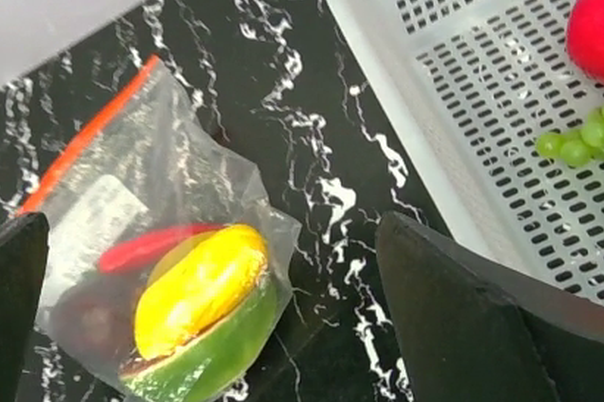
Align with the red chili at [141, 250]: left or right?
Left.

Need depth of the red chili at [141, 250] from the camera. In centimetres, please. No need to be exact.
50 cm.

